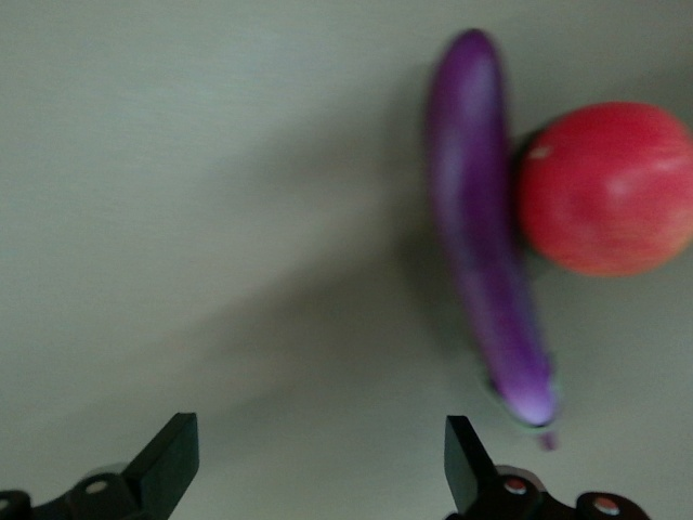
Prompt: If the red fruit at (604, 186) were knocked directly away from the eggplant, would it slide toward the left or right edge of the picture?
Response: right

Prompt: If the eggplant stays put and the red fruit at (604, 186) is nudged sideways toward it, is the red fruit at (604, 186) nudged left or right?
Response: left

